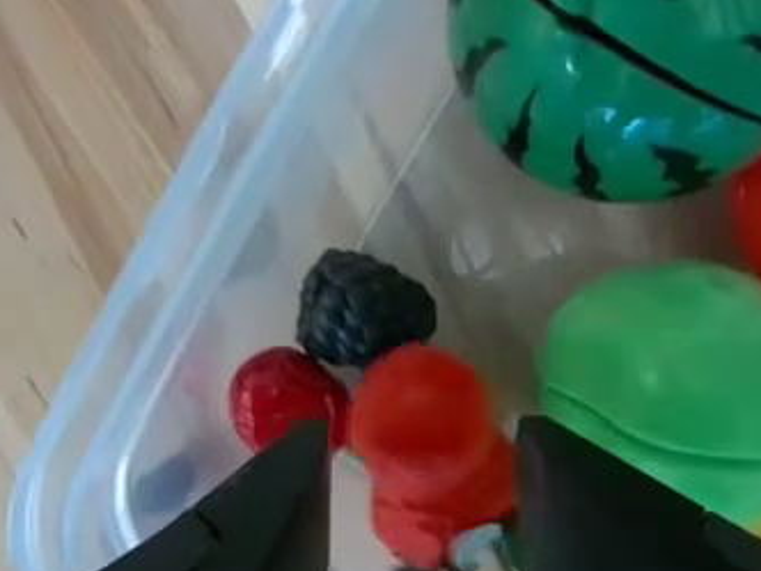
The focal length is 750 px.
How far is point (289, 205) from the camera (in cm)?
15.6
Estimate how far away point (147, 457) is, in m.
0.164
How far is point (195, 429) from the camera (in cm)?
16.3
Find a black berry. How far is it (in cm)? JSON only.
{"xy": [367, 308], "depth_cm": 13.6}
